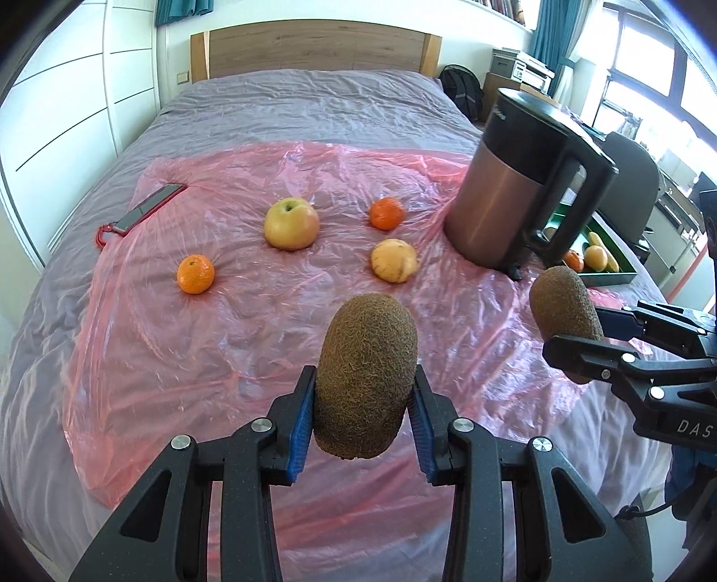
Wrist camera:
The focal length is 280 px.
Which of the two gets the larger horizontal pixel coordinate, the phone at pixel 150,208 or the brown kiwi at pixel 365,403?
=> the brown kiwi
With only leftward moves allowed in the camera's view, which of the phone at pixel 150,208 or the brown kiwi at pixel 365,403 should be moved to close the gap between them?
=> the brown kiwi
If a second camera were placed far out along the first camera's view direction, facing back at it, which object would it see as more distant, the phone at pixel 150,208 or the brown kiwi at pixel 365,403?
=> the brown kiwi
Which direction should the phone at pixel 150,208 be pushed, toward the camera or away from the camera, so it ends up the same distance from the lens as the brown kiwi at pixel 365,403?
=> toward the camera
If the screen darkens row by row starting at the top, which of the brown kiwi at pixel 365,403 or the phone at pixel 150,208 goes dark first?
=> the phone
